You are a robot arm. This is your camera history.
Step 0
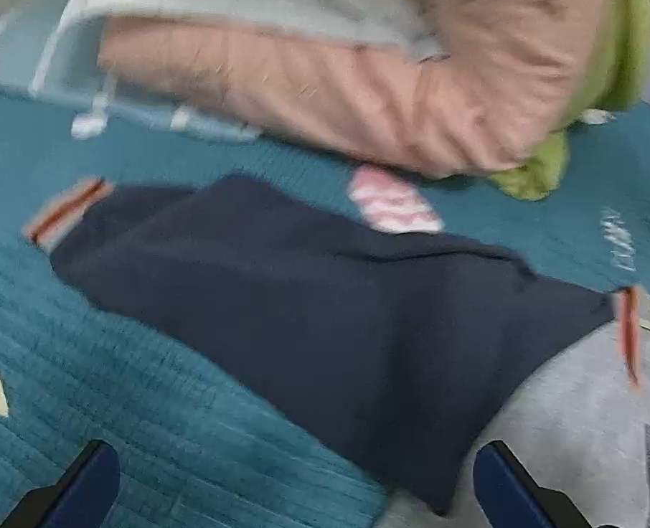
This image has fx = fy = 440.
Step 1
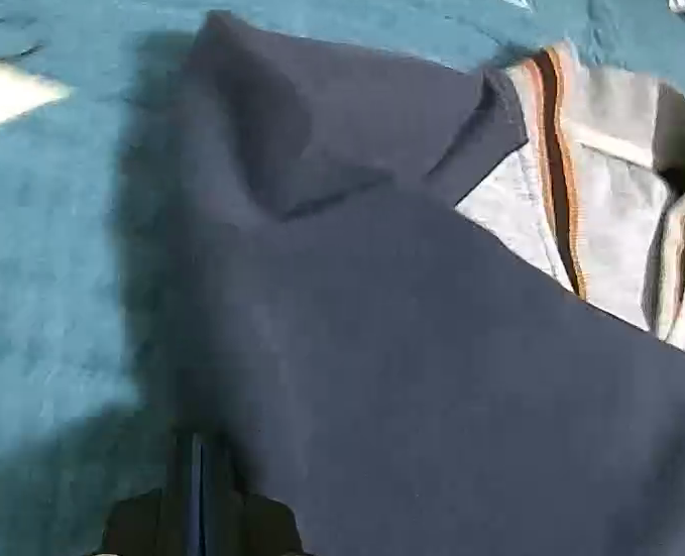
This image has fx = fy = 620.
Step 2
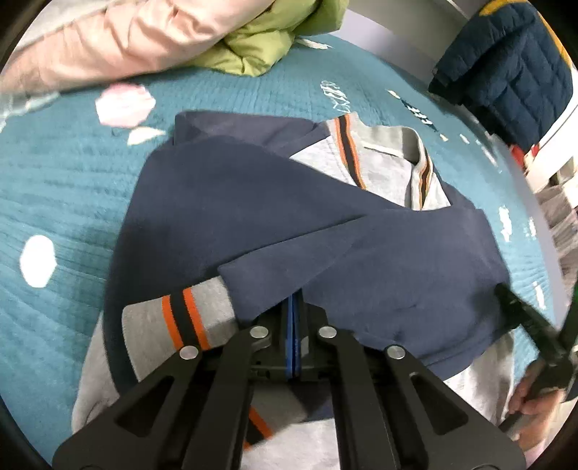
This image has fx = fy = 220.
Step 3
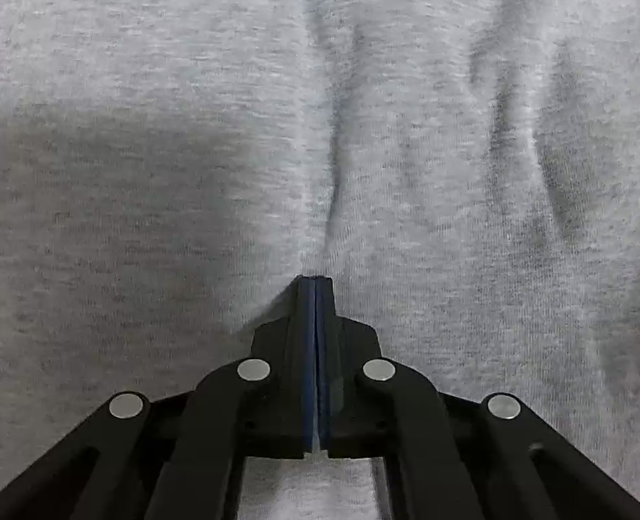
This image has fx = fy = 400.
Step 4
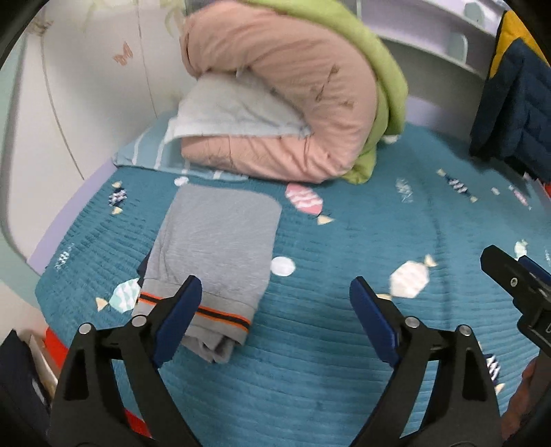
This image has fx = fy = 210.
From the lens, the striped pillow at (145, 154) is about 53.8 cm away.
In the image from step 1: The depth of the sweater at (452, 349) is 16.4 cm.
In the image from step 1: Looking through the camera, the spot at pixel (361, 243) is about 15.8 cm away.
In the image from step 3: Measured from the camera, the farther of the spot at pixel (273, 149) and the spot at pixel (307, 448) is the spot at pixel (273, 149).
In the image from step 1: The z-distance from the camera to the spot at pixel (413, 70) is 18.9 cm.
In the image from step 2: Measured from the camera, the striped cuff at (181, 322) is 8.2 cm away.
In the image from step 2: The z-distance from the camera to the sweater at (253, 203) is 13.5 cm.
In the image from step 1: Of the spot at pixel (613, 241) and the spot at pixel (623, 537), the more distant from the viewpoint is the spot at pixel (613, 241).
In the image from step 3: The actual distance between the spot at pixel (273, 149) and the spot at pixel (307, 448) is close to 8.4 cm.
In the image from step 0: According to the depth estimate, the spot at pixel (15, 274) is 28.3 cm from the camera.
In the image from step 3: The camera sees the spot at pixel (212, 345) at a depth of 11.2 cm.
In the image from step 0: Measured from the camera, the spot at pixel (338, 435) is 24.4 cm away.
